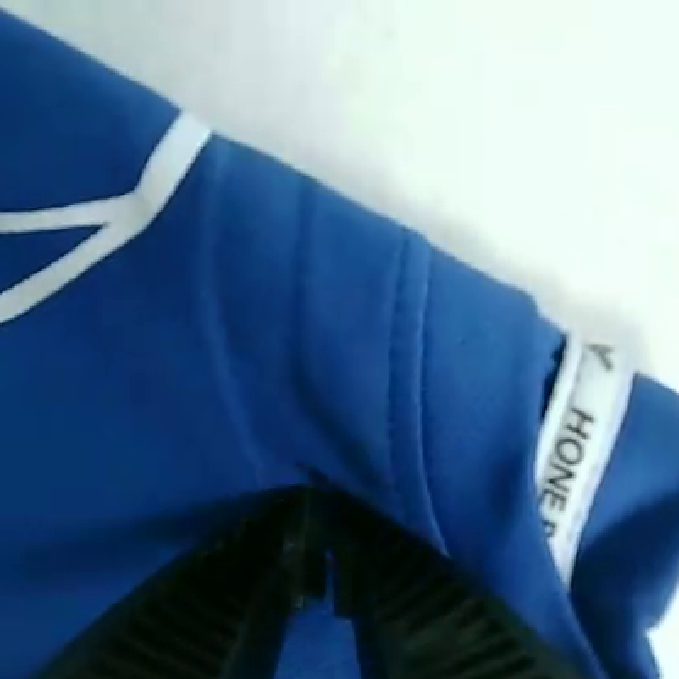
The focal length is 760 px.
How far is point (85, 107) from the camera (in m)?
0.11
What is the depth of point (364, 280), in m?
0.12
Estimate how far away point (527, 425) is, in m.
0.12
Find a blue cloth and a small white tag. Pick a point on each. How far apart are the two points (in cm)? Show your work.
Blue cloth: pixel (12, 469), depth: about 12.0 cm
Small white tag: pixel (588, 407), depth: about 12.2 cm
Difference in the image plane: about 9.1 cm
Depth difference = 12.2 - 12.0 = 0.2 cm
Total distance = sqrt(difference in the image plane^2 + depth difference^2) = sqrt(9.1^2 + 0.2^2) = 9.1 cm
